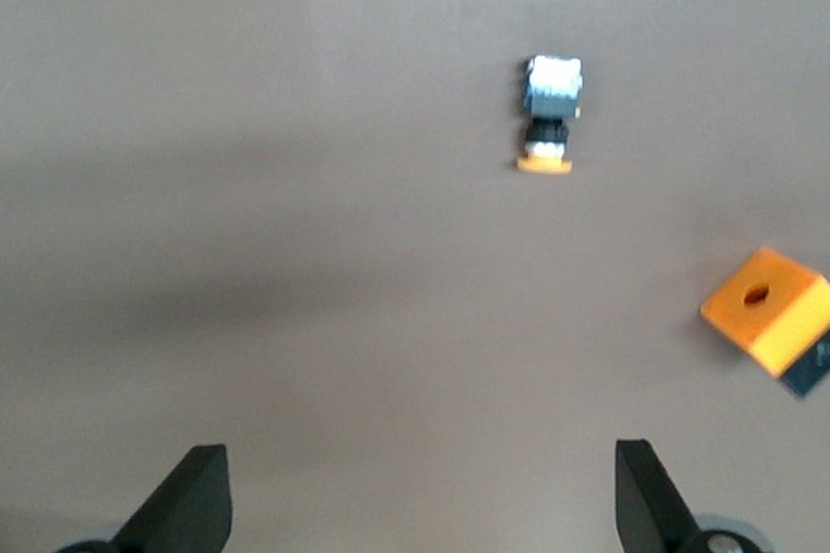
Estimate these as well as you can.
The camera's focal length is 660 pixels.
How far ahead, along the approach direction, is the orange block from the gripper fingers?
Along where the gripper points, the separation between its tips and the orange block is 29.6cm.
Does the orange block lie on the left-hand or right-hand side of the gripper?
Compared with the jaws, the orange block is off to the right.
